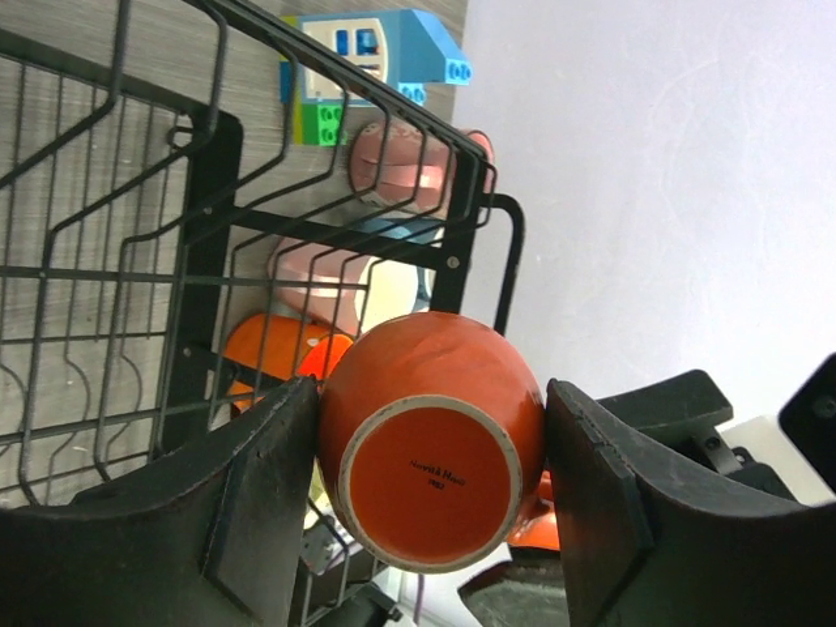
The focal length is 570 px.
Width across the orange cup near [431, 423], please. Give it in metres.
0.051 metres.
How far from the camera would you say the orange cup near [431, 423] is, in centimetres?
12.2 centimetres.
